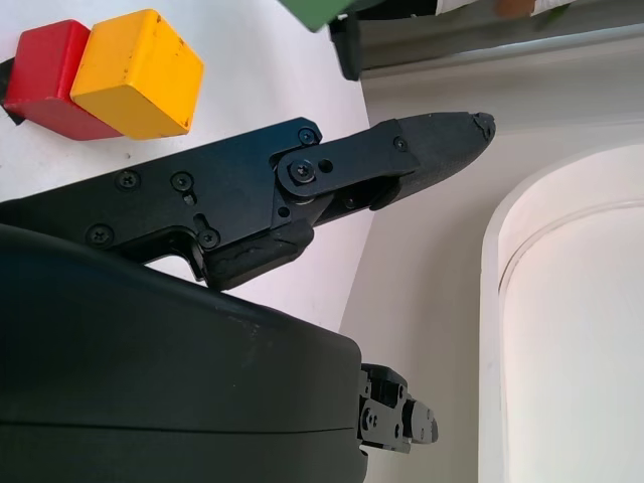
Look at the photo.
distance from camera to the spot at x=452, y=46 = 154.7 cm
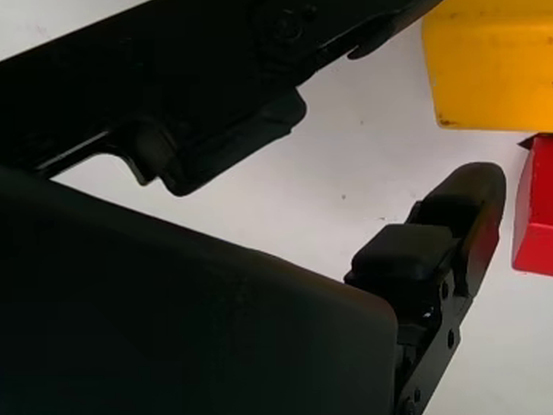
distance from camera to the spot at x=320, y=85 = 26.3 cm
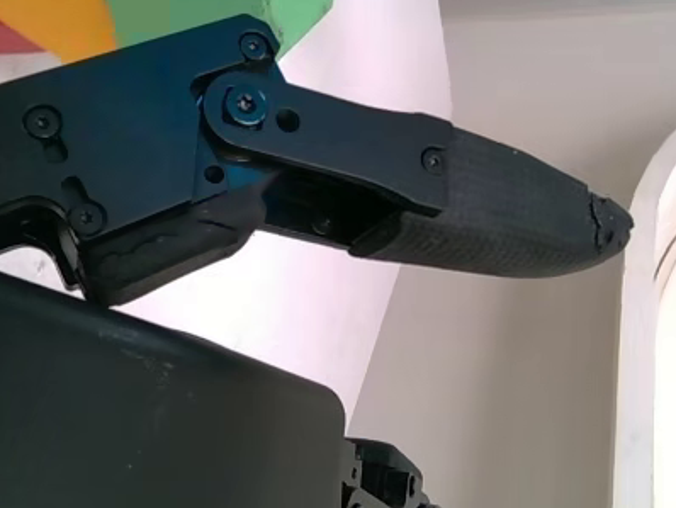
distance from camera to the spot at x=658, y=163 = 92.1 cm
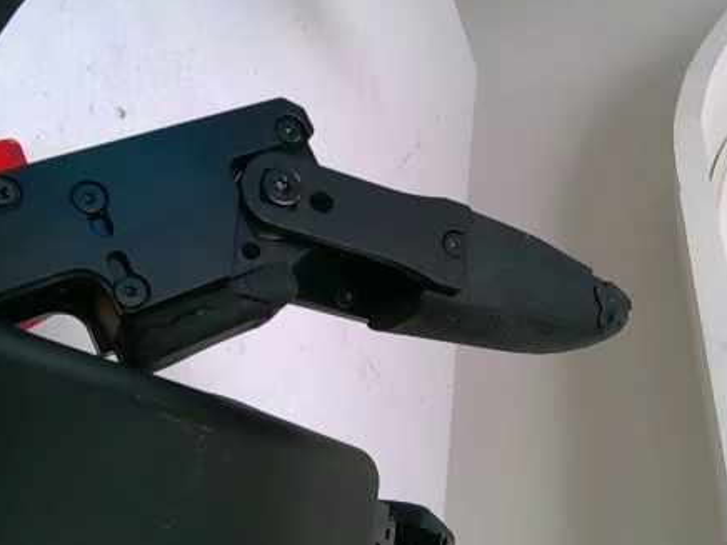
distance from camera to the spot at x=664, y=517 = 82.3 cm
